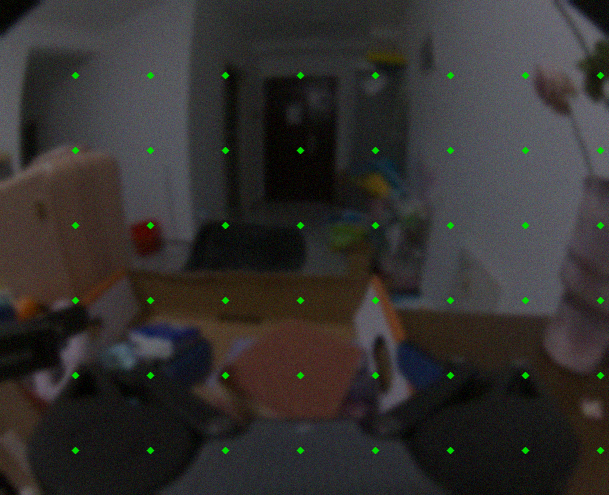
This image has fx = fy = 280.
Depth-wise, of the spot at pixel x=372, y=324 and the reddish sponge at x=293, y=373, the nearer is the reddish sponge at x=293, y=373.
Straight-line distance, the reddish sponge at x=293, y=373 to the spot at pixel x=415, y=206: 1.62 meters.
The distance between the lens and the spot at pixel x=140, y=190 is 2.48 meters.
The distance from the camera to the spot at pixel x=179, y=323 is 0.34 meters.
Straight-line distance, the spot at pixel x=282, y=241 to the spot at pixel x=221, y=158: 2.49 meters.
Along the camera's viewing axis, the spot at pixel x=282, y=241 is 1.07 meters out.
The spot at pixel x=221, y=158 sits 3.04 meters from the camera.
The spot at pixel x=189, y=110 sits 2.13 meters from the camera.
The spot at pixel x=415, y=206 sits 1.56 meters from the camera.
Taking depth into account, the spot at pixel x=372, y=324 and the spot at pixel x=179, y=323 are 0.24 meters apart.
